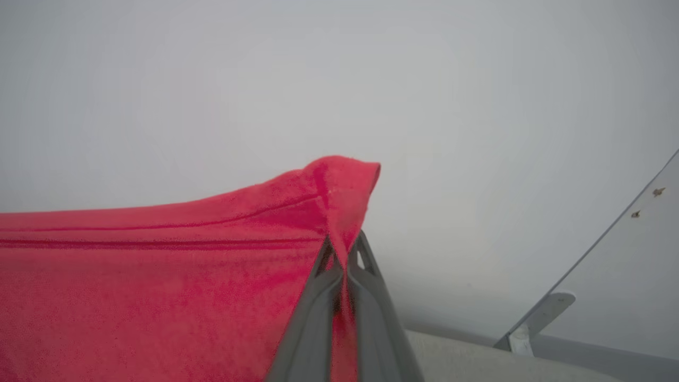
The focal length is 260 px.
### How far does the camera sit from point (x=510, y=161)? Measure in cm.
Roughly 27.6 cm.

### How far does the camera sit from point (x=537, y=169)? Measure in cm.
Roughly 27.7 cm.

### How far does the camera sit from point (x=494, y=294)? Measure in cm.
Roughly 40.8 cm.

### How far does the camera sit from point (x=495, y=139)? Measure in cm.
Roughly 26.5 cm.

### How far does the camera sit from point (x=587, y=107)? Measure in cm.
Roughly 23.6 cm.

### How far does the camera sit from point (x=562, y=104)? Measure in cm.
Roughly 23.5 cm.

